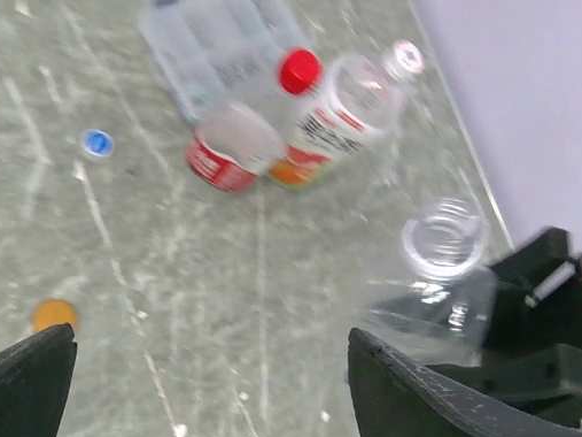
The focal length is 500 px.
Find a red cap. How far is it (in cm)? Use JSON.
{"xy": [299, 70], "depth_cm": 37.6}
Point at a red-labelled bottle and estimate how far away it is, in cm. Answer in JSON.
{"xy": [233, 150], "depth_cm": 47.9}
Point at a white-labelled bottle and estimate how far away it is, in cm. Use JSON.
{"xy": [336, 116], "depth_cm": 47.4}
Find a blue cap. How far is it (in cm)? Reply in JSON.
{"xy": [97, 143], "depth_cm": 52.9}
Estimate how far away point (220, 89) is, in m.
0.588
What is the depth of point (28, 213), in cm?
49.5
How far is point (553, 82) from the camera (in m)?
0.705
